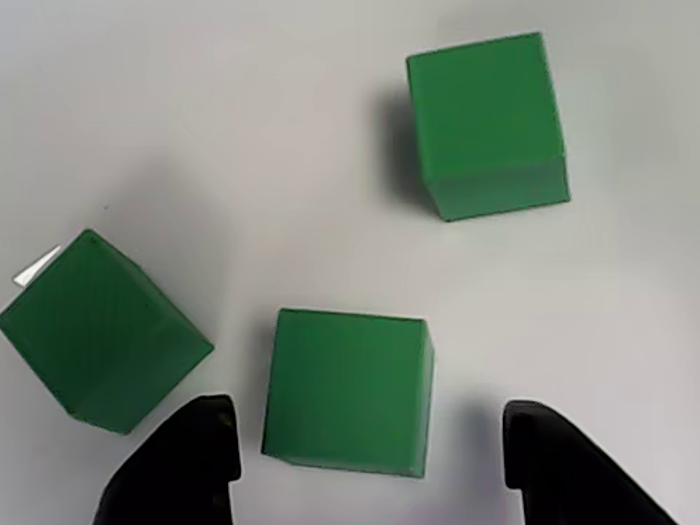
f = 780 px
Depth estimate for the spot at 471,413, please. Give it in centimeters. ~11.1cm.
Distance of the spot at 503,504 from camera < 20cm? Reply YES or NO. YES.
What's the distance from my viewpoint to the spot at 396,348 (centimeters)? ~9.8cm.
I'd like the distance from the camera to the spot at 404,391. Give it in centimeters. ~9.7cm.
